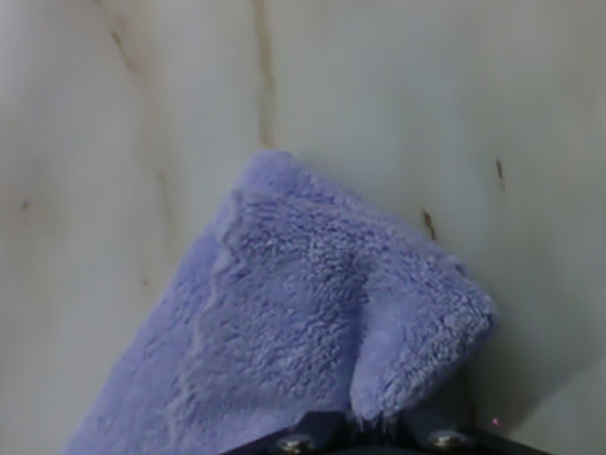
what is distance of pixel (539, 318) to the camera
Its depth is about 11.3 in.
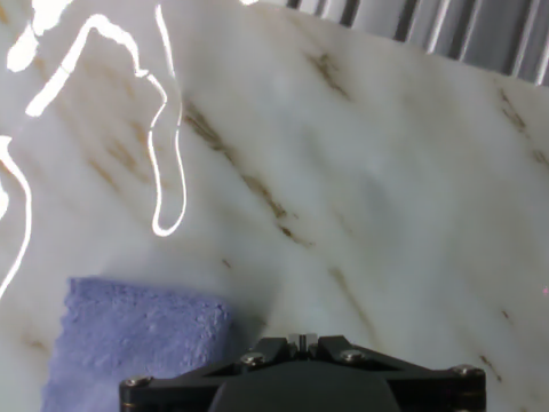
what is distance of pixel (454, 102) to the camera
Its depth is about 14.0 in.
